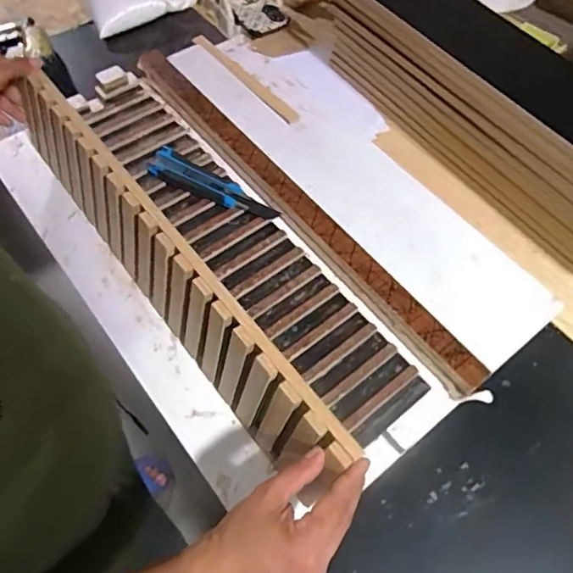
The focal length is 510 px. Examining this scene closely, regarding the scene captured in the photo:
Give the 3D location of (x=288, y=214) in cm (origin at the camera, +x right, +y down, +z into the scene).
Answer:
(0.3, -8.7, 61.7)

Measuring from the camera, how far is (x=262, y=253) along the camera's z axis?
59.4 centimetres

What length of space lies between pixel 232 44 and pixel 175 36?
0.111 metres

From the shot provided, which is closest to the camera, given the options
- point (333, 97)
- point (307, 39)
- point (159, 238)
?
point (159, 238)

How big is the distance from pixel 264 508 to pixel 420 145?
0.564m

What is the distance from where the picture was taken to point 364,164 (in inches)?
26.97

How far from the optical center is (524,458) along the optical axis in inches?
21.07

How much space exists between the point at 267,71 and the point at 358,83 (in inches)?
5.51

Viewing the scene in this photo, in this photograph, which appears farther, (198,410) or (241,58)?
(241,58)

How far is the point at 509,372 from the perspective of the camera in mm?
566

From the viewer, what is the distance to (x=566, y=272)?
0.639 m

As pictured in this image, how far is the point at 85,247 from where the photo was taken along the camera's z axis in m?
0.606

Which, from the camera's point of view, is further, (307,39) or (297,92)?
(307,39)

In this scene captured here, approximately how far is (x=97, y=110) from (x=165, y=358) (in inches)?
15.20

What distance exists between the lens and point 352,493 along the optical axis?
38.3cm

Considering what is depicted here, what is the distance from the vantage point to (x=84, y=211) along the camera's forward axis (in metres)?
0.630

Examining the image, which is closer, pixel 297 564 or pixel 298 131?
pixel 297 564

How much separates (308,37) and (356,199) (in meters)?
0.362

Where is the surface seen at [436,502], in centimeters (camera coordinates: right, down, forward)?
(14.6, 21.0, 49.6)

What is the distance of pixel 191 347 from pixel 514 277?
14.96 inches

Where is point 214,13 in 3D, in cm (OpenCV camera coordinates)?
(-11.9, -45.0, 84.1)

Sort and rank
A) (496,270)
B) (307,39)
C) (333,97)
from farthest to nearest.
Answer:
(307,39) > (333,97) > (496,270)

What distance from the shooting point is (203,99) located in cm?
69.1
